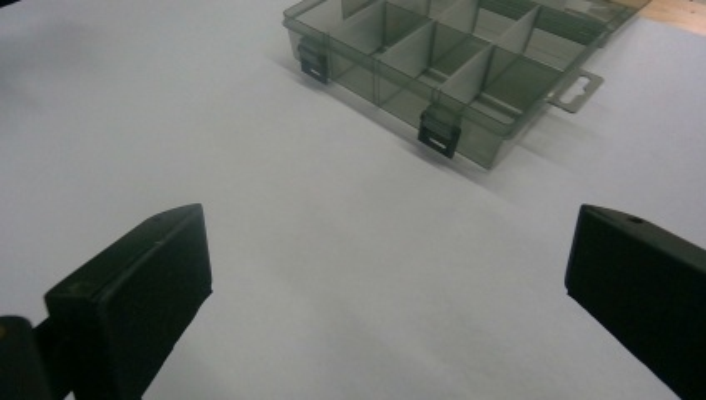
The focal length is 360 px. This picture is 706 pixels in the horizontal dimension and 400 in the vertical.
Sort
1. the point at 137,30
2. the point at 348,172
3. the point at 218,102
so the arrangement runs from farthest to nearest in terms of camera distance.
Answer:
the point at 137,30, the point at 218,102, the point at 348,172

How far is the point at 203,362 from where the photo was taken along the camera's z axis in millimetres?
177

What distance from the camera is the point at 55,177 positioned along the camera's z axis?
25.0 cm

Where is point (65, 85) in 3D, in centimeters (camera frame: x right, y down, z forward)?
(-24.6, -9.8, 30.9)

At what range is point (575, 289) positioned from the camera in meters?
0.09

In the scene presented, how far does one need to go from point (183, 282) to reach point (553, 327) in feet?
0.57

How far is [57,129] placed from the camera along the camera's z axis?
0.28 m

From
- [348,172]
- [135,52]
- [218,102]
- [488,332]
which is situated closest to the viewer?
[488,332]

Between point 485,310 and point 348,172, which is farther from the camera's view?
point 348,172

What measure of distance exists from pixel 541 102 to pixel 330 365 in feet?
0.61

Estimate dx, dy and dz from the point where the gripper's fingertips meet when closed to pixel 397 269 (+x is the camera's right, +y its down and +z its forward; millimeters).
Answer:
(16, 32, 87)

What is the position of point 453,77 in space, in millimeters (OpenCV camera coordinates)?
(63, -75, 223)

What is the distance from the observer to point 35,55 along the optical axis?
337 mm

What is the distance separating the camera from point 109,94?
29.9 centimetres

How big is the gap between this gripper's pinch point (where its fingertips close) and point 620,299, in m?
0.06

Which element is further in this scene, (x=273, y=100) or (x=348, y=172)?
(x=273, y=100)

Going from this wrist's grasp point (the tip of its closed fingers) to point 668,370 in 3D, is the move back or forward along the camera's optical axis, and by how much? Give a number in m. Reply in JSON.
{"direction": "back", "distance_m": 0.043}

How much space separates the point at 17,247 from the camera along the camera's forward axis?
21.9cm

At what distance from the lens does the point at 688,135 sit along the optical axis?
0.24 m

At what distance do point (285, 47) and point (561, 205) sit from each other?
0.26 metres

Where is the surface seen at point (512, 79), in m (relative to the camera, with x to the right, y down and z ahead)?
(0.110, -0.083, 0.248)

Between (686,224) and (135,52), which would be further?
(135,52)

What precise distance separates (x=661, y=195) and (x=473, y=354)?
0.509ft

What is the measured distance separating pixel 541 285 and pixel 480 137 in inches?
3.50

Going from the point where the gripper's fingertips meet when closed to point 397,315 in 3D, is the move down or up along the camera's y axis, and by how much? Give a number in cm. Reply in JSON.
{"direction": "down", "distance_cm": 5.3}

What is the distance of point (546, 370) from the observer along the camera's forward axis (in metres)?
0.17

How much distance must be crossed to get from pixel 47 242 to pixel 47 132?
107 millimetres
